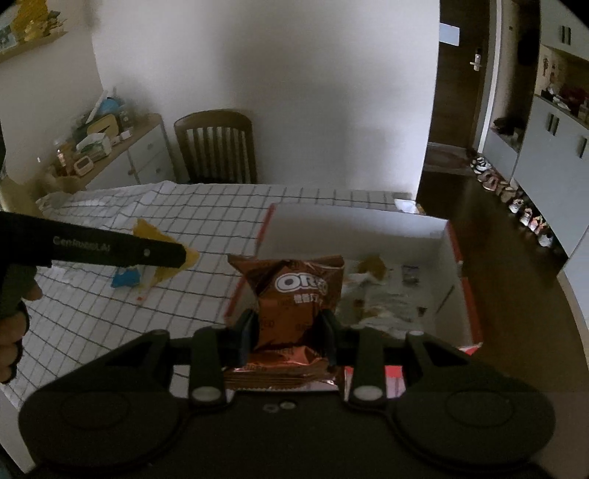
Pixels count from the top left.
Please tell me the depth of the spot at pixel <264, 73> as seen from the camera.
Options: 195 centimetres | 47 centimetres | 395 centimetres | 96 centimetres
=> 96 centimetres
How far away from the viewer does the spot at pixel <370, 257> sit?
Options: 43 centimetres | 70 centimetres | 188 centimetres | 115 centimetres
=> 43 centimetres
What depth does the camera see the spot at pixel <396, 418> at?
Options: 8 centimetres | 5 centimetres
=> 5 centimetres
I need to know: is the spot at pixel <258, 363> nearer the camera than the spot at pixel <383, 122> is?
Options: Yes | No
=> Yes
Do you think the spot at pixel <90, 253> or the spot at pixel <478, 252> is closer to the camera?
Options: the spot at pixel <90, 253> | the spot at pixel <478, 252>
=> the spot at pixel <90, 253>
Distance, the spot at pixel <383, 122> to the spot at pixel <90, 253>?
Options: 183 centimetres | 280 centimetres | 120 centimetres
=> 120 centimetres
